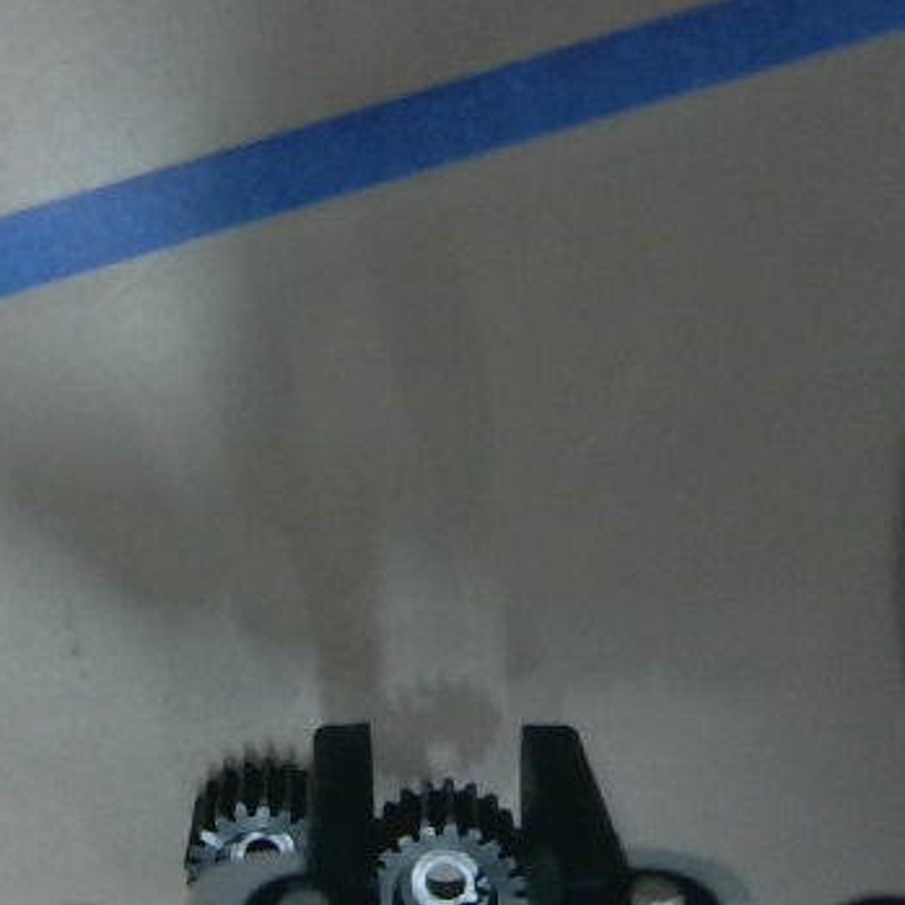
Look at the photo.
Could you estimate how far the bearing gear at (452, 885) is from the camera? I need it in inches. A rough figure will do.

6 inches

